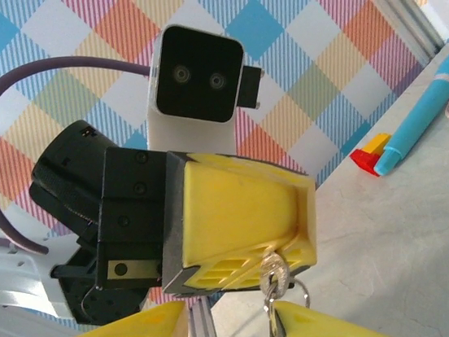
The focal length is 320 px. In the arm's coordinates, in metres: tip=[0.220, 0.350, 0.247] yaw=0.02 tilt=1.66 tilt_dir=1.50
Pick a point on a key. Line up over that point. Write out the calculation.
Key: pixel (274, 269)
Where the gripper would land: below the picture
Gap right in the picture ≈ 0.018 m
Gap up in the picture ≈ 0.009 m
Picture right, in the arm's axes = (cos(yaw), sin(yaw)) = (cos(0.02), sin(0.02)) = (1.000, 0.020)
Picture up, in the arm's axes = (-sin(yaw), cos(yaw)) = (-0.020, 1.000)
Move = gap right · picture right + gap up · picture up = 0.018 · (1.000, 0.020) + 0.009 · (-0.020, 1.000) = (0.018, 0.009) m
Goal = tip + move = (0.220, 0.350) + (0.018, 0.009) = (0.238, 0.359) m
Length of the move = √(0.018² + 0.009²) = 0.02012 m
Lined up to begin with (within 0.02 m)? 0.02012 ≥ 0.02, so no
